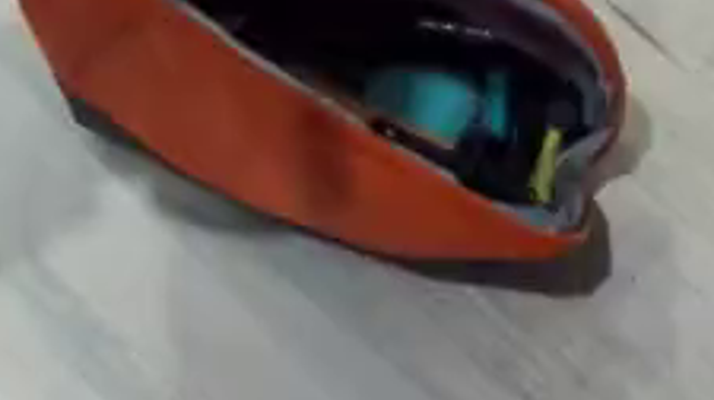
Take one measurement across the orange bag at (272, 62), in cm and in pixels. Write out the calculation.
True span ≈ 22.1 cm
Opposite edges: (30, 22), (621, 121)
Span in pixels = √((621 − 30)² + (121 − 22)²) = 599 px
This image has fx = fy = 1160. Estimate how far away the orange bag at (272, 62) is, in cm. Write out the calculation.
Depth = focal length × true span / span in pixels = 1160 × 22.1 / 599 = 42.8 cm
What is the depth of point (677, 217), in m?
0.432
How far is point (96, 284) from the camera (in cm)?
47.6
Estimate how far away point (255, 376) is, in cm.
45.9
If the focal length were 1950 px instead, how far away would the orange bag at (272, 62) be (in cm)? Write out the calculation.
Depth = focal length × true span / span in pixels = 1950 × 22.1 / 599 = 71.9 cm
